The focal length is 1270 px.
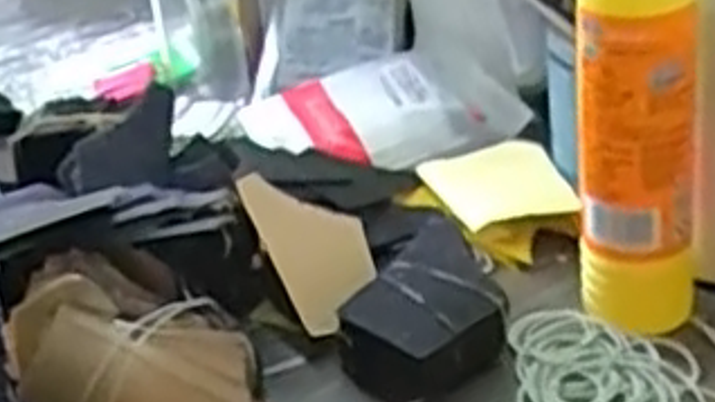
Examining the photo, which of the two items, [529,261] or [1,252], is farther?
[529,261]

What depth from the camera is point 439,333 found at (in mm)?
592

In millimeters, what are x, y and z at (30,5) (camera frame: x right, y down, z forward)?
(-289, -173, 1102)

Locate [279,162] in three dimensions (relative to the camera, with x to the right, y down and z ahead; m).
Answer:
(-0.044, -0.022, 0.710)

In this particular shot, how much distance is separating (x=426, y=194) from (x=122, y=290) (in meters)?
0.244

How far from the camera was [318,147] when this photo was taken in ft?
2.533

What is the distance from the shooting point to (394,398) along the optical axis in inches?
23.93

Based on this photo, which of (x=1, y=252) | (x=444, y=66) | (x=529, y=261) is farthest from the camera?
(x=444, y=66)

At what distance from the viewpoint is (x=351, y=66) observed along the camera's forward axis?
0.836m

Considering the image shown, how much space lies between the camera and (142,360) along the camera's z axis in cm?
52.8

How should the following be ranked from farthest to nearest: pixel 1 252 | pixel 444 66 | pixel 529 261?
1. pixel 444 66
2. pixel 529 261
3. pixel 1 252

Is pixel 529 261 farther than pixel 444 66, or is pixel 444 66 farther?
pixel 444 66

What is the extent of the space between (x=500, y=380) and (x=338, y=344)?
0.279ft

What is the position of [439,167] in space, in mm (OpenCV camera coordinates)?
(50, -21, 775)

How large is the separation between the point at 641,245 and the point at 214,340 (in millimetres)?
210

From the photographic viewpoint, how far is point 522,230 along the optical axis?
692 millimetres

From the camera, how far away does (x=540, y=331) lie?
0.632 meters

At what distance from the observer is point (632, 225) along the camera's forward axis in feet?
1.962

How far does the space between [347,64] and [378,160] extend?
3.75 inches

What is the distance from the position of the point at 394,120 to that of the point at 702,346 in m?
0.247

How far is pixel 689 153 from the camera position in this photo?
58.7 cm

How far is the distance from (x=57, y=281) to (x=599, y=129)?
253 millimetres
